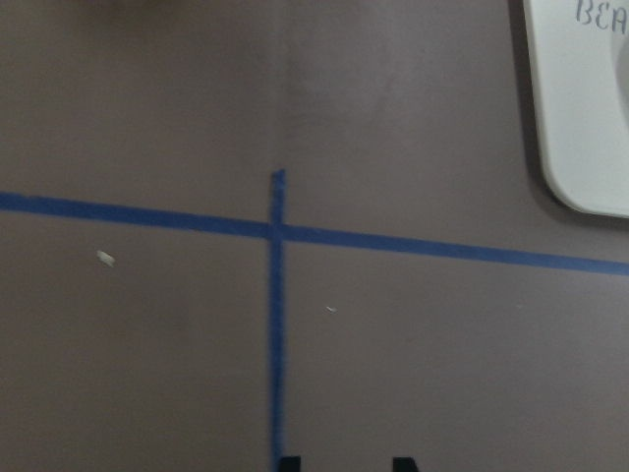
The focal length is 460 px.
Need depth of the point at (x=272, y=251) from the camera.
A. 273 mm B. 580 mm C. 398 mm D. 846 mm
A
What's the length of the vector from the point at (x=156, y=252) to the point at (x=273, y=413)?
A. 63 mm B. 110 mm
B
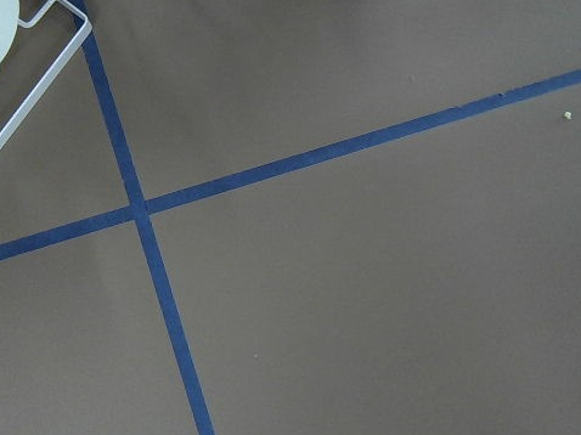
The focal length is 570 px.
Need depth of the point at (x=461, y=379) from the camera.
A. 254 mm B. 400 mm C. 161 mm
B
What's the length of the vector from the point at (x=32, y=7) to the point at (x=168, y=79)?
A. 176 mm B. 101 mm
B
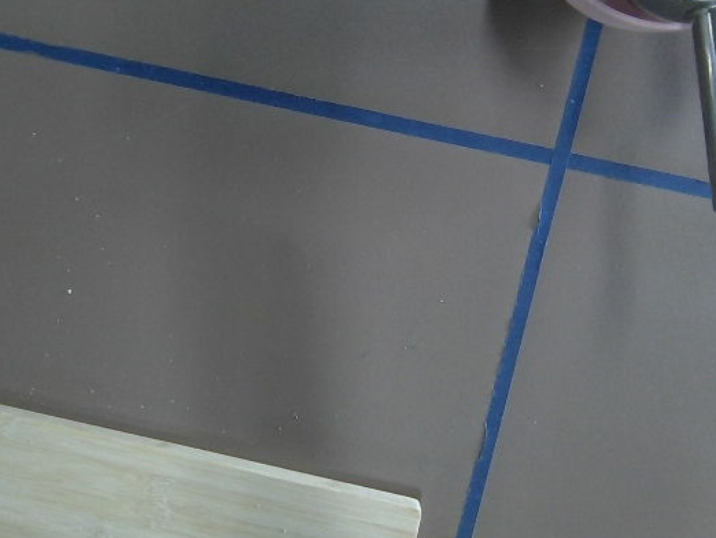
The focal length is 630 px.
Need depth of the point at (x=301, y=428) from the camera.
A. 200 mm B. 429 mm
B
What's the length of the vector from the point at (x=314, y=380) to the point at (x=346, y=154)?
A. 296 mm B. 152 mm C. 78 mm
B
